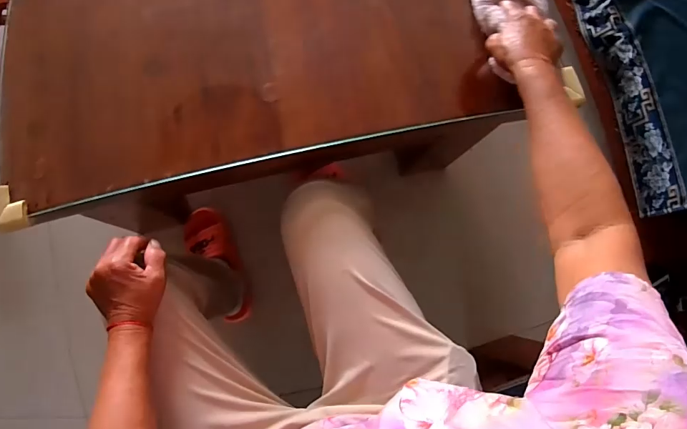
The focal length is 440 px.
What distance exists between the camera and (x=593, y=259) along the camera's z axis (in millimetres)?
320

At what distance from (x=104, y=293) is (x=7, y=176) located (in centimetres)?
22.2

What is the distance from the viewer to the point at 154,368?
0.451 metres

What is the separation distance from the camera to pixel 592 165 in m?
0.352

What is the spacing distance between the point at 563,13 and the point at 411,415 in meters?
1.029

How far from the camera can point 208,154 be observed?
480mm

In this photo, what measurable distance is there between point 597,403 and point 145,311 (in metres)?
0.422

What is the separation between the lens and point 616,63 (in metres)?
0.719

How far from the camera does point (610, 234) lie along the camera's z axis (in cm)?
31.4

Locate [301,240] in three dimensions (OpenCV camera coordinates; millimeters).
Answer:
(-48, 30, 503)

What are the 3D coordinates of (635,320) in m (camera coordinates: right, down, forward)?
(0.191, 0.070, 0.235)

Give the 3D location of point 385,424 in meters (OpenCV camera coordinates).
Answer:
(0.036, 0.179, 0.344)

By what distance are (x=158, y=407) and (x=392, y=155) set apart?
77.6cm

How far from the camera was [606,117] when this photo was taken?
0.862 m

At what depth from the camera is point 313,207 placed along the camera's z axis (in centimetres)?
49.9

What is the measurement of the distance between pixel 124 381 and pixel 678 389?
44.3 cm

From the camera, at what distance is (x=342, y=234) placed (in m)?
0.493
